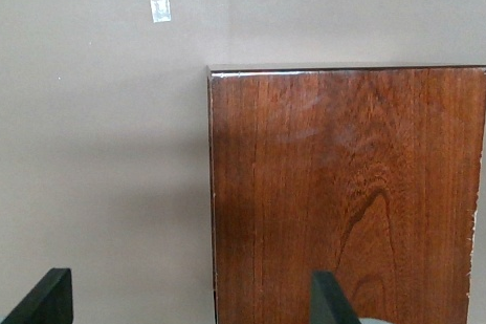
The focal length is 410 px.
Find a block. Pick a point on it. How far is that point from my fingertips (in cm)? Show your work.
Where the fingertips would meet: pixel (192, 279), depth ≈ 16.4 cm
Block: pixel (346, 168), depth ≈ 37.5 cm
Forward = object depth - fingertip depth = 37.5 - 16.4 = 21.1 cm
Right of the fingertips ≈ 12.9 cm
Down from the fingertips ≈ -2.3 cm
Total distance = sqrt(forward^2 + right^2 + down^2) = sqrt(21.1^2 + 12.9^2 + (-2.3)^2) = 24.8 cm
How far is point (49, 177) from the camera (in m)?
0.574
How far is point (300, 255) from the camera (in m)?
0.388
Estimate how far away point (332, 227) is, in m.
0.384
